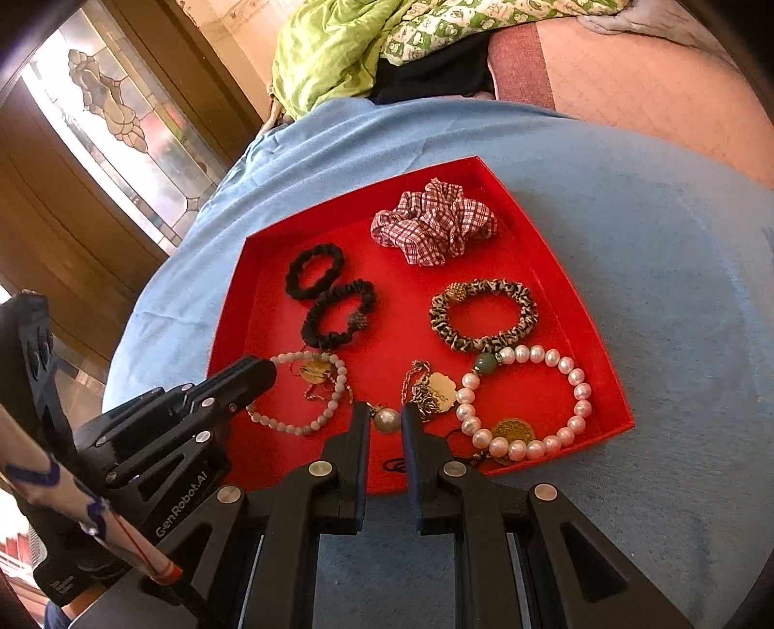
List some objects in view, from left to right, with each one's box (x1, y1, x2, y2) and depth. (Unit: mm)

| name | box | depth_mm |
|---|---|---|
| red tray | [209, 157, 634, 493] | 242 |
| white pearl bracelet | [246, 351, 347, 436] | 174 |
| black hair tie | [285, 243, 344, 300] | 238 |
| metal chain with pendant | [289, 356, 354, 404] | 186 |
| black hair tie | [301, 279, 376, 351] | 192 |
| plaid scrunchie | [370, 179, 497, 266] | 191 |
| metal chain with pendant | [402, 360, 456, 423] | 156 |
| leopard print hair tie | [429, 279, 538, 353] | 177 |
| white pearl bracelet | [456, 345, 592, 463] | 121 |

